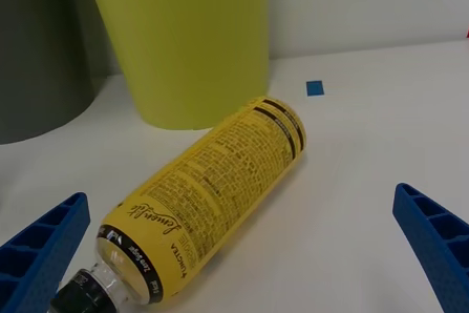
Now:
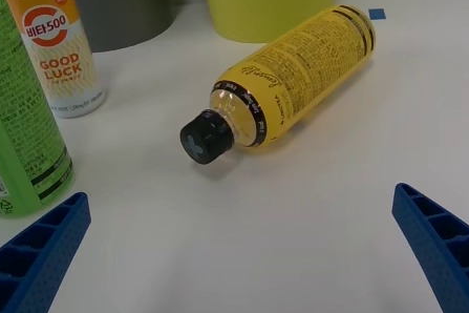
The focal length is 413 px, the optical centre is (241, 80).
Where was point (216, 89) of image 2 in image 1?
[100, 236]
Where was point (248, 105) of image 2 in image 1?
[135, 262]
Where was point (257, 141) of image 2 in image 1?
[153, 301]
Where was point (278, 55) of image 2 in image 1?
[180, 182]
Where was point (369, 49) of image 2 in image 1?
[299, 151]
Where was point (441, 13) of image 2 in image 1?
[382, 86]
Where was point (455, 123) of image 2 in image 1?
[397, 250]
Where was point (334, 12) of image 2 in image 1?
[255, 110]
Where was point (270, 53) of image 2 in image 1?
[170, 179]
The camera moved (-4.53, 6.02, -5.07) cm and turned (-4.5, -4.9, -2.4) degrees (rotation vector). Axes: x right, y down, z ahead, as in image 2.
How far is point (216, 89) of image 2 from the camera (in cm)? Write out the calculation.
In image 1: (100, 236)
Lens distortion: small
Without the rotation = (100, 236) rotated by (4.5, 4.9, 2.4) degrees = (136, 192)
Disparity in y = 192 - 89 = 103 px
Pixels from centre = 192 - 80 = 112 px
Depth = (focal length × move down - pixels from centre × move ahead) / disparity = (413 × 6.02 - 112 × (-5.07)) / 103 = (2486.26 - (-567.84)) / 103 = 3054.1 / 103 = 29.7 cm
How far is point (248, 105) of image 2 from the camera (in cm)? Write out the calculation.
In image 1: (135, 262)
Lens distortion: small
Without the rotation = (135, 262) rotated by (4.5, 4.9, 2.4) degrees = (168, 218)
Disparity in y = 218 - 105 = 113 px
Pixels from centre = 218 - 80 = 138 px
Depth = (focal length × move down - pixels from centre × move ahead) / disparity = (413 × 6.02 - 138 × (-5.07)) / 113 = (2486.26 - (-699.66)) / 113 = 3185.92 / 113 = 28.2 cm
